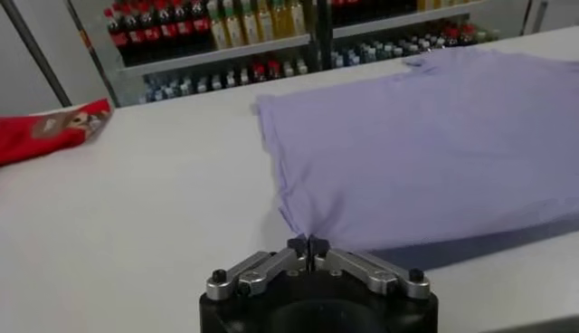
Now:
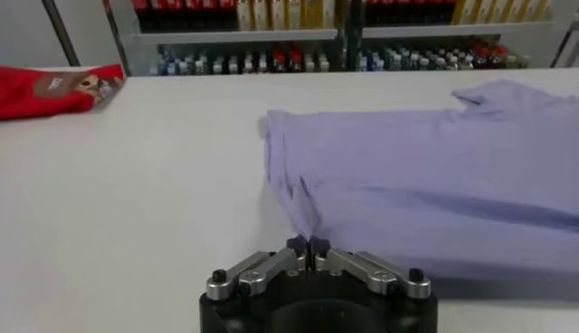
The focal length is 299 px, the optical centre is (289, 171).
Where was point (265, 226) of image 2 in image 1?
[243, 216]
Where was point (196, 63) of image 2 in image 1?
[181, 87]
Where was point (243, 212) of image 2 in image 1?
[223, 208]
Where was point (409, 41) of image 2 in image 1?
[381, 34]
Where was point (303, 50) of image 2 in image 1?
[281, 58]
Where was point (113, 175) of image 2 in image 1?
[109, 195]
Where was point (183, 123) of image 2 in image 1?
[167, 142]
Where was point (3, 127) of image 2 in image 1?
[8, 170]
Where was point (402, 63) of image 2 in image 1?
[376, 56]
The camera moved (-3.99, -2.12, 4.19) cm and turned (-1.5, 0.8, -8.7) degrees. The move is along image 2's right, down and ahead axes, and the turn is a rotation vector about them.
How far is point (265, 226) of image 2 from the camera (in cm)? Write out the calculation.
In image 1: (243, 216)
Lens distortion: small
Corrected for the turn = (243, 216) rotated by (1.5, -0.8, 8.7) degrees = (233, 200)
Disparity in x = 233 - 265 = -32 px
Pixels from centre = 233 - 289 = -56 px
Depth = (focal length × move right - pixels from centre × move ahead) / disparity = (299 × (-3.99) - (-56) × 4.19) / (-32) = (-1193.01 - (-234.64)) / (-32) = -958.37 / (-32) = 29.9 cm
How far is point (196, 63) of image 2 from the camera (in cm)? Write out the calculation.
In image 1: (181, 87)
Lens distortion: small
Corrected for the turn = (181, 87) rotated by (1.5, -0.8, 8.7) degrees = (190, 62)
Disparity in x = 190 - 196 = -6 px, too small to triangulate
Estimated depth ≈ 137.3 cm
